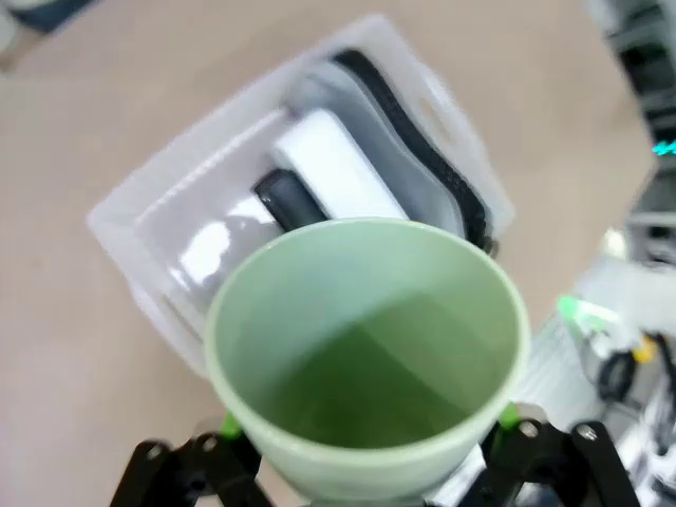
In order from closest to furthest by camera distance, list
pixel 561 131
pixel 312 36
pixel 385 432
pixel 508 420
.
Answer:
pixel 508 420, pixel 385 432, pixel 312 36, pixel 561 131

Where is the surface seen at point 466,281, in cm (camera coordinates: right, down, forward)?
(3.7, 0.3, 11.4)

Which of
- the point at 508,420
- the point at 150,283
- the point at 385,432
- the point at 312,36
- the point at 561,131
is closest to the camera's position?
the point at 508,420

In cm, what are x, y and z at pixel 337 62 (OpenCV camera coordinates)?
(-0.6, -15.5, 25.5)

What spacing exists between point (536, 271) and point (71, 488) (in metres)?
0.622

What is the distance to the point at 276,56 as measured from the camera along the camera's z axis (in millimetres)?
326

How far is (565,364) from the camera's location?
678 mm

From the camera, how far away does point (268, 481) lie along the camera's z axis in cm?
36.8

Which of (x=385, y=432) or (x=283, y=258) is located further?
(x=385, y=432)

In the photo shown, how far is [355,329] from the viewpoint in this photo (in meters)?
0.144

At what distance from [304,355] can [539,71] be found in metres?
0.498

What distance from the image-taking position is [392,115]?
0.857ft

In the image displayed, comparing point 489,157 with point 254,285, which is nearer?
point 254,285

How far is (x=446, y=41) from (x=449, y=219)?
24.1 cm

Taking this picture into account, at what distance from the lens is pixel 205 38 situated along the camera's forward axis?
0.304 m

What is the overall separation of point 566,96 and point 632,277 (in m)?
0.342

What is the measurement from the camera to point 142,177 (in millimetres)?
242

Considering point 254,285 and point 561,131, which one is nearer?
point 254,285

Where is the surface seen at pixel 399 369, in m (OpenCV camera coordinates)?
(0.022, 0.039, 0.149)

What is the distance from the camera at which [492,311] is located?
10.6 cm

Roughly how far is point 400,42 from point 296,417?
0.373 metres

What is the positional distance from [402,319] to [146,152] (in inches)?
11.37

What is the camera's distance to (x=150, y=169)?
24.3 centimetres
